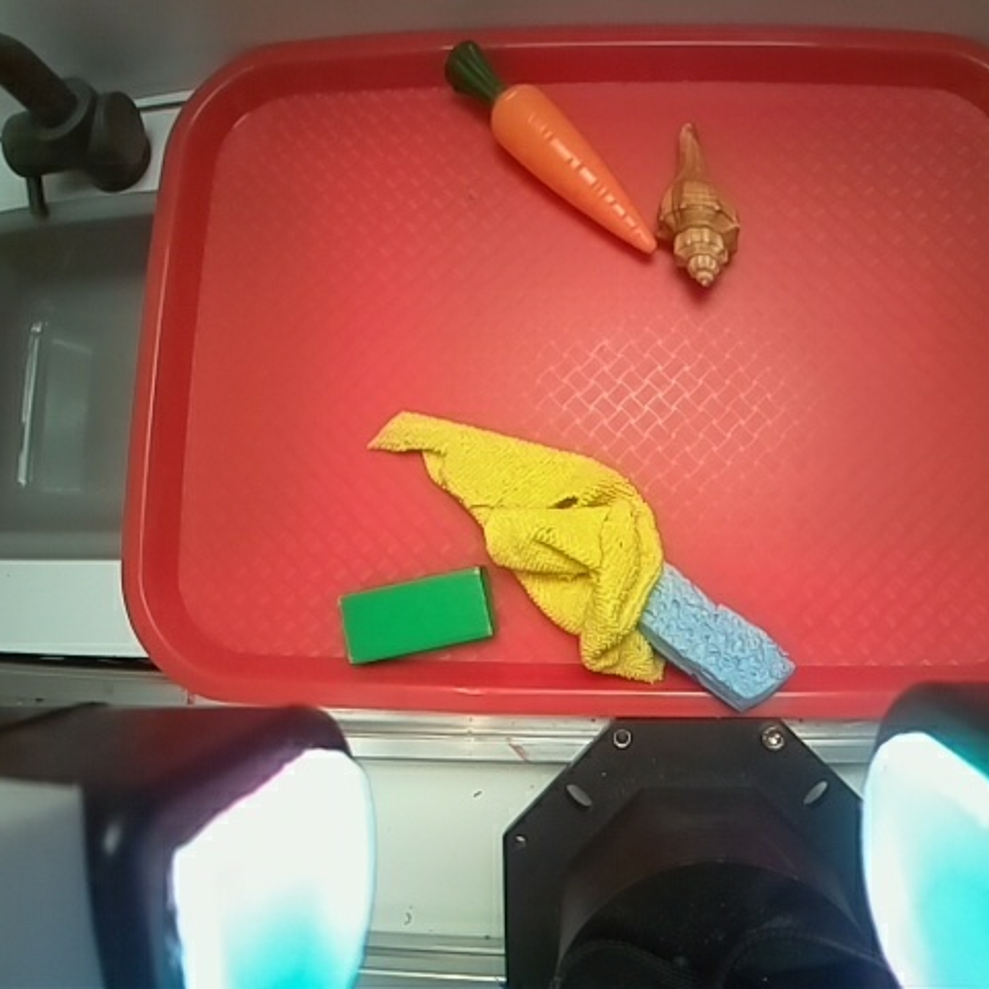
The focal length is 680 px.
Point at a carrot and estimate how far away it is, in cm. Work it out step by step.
Position in the image: (530, 124)
Edge pixels: (531, 172), (575, 128)
Apparent span = √((575 - 531)² + (172 - 128)²) = 62 px
Real span ≈ 2.7 cm
Depth = focal length · real span / apparent span = 680 · 2.7 / 62 = 29.6 cm
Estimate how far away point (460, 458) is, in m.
0.292
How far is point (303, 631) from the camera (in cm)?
29.5
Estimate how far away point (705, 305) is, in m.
0.304
